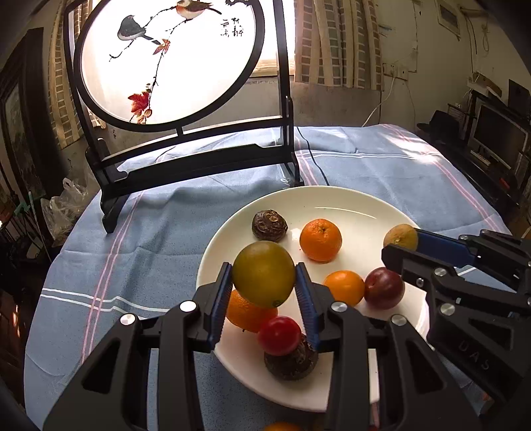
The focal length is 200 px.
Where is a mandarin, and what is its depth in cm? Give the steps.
Pixel: (320, 239)
Edge pixels: (310, 260), (330, 221)
Span in pixels = √((330 − 310)² + (260 − 221)²) = 44 px
True span ≈ 4.5 cm
Distance from the camera = focal length × true span ÷ span in pixels = 200 × 4.5 ÷ 44 = 20.5 cm
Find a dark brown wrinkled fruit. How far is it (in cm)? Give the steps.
Pixel: (269, 225)
Edge pixels: (252, 223), (287, 228)
Span in pixels = √((287 − 252)² + (228 − 223)²) = 35 px
True span ≈ 4.2 cm
Distance from the camera = focal length × true span ÷ span in pixels = 200 × 4.2 ÷ 35 = 24.0 cm
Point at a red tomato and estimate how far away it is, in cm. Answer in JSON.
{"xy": [279, 335], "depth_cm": 11.9}
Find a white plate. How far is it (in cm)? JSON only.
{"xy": [348, 202], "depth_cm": 25.5}
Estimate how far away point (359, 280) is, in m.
0.159
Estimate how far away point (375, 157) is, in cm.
39.2
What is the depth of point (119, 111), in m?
0.225
